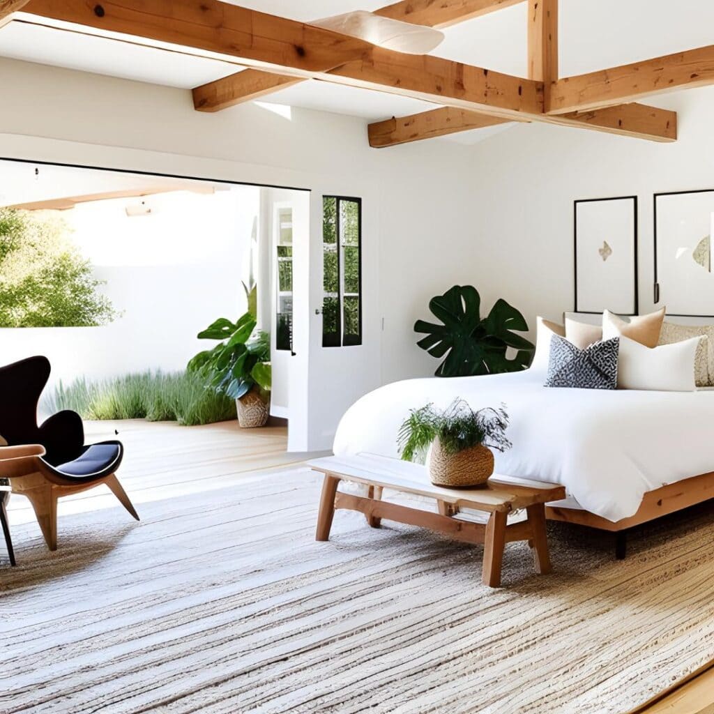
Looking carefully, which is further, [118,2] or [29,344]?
[29,344]

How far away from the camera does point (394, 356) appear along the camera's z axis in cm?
740

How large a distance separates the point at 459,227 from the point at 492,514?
447 cm

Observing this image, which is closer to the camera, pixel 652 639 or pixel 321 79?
pixel 652 639

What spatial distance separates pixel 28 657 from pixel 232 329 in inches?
220

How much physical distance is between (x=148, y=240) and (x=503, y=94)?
17.9 ft

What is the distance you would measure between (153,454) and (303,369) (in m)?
1.36

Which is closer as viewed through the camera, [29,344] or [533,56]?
[533,56]

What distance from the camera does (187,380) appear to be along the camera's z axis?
8.80 meters

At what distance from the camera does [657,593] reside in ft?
12.1

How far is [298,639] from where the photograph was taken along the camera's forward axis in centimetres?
321

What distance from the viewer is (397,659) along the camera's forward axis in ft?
9.98

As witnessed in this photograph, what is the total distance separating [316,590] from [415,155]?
15.1 ft

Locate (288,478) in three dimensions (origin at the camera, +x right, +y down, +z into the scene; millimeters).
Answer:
(-457, 810, 5934)

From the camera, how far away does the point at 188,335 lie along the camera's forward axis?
9.41 m

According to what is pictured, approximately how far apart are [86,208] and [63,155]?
4.11 metres

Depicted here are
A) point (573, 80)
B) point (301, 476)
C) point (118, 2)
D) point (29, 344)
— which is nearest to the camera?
point (118, 2)

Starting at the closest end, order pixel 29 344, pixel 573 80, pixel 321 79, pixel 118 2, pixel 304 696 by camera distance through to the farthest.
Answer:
pixel 304 696, pixel 118 2, pixel 321 79, pixel 573 80, pixel 29 344

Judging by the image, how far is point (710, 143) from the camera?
21.4ft

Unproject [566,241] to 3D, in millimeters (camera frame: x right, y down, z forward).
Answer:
(1736, -956, 7383)

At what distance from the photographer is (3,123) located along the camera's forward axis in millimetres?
4977

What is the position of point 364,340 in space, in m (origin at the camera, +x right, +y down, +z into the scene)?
(0.06, -0.13, 7.11)

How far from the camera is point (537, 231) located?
7.57m
